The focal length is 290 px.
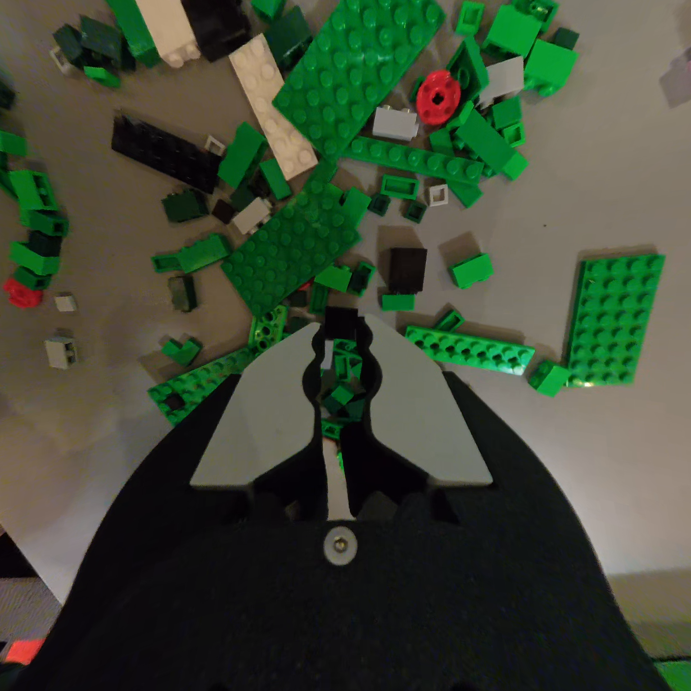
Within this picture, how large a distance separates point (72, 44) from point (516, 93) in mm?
173

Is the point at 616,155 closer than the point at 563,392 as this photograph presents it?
Yes

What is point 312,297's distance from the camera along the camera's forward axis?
0.14 metres

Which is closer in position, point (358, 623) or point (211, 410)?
point (358, 623)

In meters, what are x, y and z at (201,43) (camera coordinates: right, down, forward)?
(-0.055, -0.115, 0.110)

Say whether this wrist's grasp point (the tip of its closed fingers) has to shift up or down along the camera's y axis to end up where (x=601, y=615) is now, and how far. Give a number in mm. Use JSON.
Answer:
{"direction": "down", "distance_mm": 52}

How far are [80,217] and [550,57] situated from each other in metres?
0.21

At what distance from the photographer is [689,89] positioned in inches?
4.37

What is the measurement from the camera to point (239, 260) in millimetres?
138

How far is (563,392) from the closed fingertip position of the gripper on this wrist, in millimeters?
125

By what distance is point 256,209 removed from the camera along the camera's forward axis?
12.9 centimetres

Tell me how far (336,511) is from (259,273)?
0.16 metres

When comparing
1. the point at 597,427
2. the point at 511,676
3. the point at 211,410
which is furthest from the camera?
the point at 597,427

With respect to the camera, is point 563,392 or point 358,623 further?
point 563,392

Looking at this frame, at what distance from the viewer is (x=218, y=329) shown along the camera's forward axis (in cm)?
15.8

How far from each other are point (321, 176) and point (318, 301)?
2.17 inches

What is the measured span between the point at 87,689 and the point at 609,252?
20.0 cm

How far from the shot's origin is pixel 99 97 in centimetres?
12.5

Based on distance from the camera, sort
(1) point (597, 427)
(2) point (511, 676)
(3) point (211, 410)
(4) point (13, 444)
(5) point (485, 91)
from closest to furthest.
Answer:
1. (2) point (511, 676)
2. (3) point (211, 410)
3. (5) point (485, 91)
4. (1) point (597, 427)
5. (4) point (13, 444)

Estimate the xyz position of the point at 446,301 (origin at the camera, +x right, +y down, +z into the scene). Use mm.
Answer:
(50, -22, 145)

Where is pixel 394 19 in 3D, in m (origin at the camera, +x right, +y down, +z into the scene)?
(0.018, -0.119, 0.106)

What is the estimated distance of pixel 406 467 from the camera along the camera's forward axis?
0.07m

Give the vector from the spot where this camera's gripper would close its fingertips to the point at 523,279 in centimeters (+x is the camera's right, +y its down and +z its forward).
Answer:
(8.7, -2.2, -0.5)

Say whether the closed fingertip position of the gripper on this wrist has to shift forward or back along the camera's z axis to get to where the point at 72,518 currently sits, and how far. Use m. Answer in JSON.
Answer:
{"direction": "forward", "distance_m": 0.070}

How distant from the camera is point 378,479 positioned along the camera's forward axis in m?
0.07

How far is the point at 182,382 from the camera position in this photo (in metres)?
0.16

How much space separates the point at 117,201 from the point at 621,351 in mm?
255
